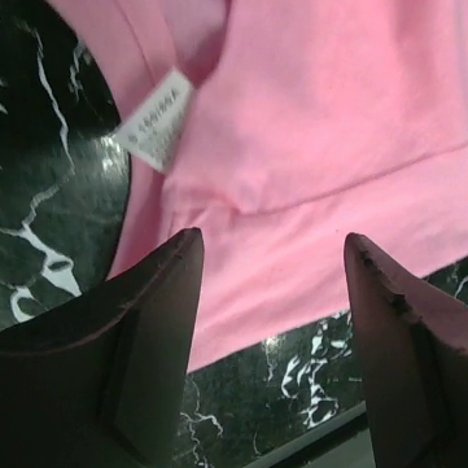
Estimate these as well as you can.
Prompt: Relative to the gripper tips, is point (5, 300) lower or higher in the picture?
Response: Lower.

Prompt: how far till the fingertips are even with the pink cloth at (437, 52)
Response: About 101 millimeters.

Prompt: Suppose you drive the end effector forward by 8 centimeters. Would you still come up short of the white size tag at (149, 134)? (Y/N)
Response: N.

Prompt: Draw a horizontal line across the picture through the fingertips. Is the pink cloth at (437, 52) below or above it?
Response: Above.

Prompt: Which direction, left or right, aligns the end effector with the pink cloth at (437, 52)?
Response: Right.

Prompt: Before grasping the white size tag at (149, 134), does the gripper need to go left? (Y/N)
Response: Y.

